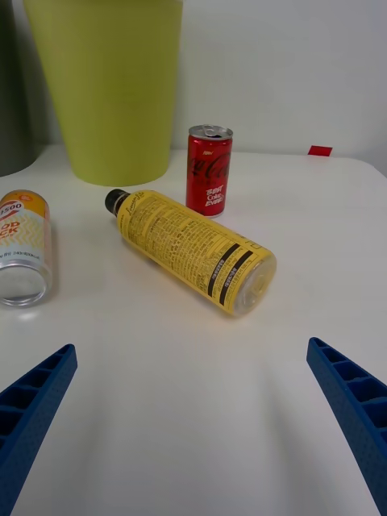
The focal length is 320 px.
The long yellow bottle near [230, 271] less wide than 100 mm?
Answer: yes
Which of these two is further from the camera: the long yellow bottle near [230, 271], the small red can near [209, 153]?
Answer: That would be the small red can.
